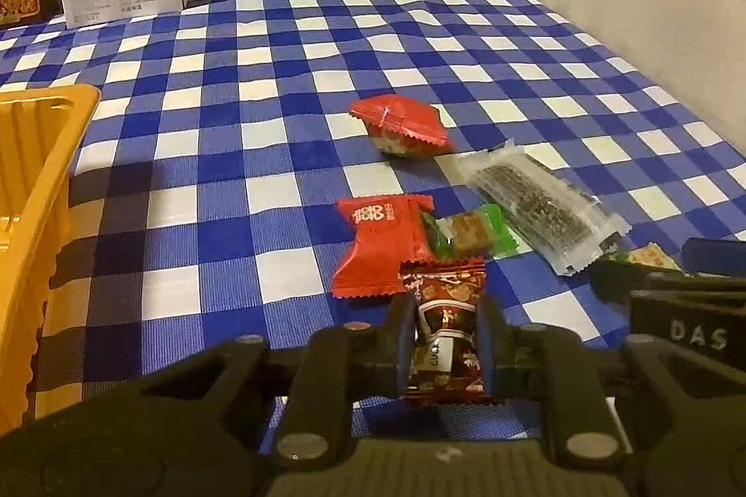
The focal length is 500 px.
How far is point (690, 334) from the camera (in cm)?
13.4
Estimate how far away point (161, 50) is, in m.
0.347
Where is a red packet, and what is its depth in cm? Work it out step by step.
Pixel: (403, 125)
Endpoints: (399, 155), (404, 97)
Apparent size = sqrt((404 - 399)^2 + (155 - 97)^2) = 58 px
Real size: about 3.1 cm
Distance = focal length * real size / apparent size = 500 * 3.1 / 58 = 26.7 cm
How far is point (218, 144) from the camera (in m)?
0.270
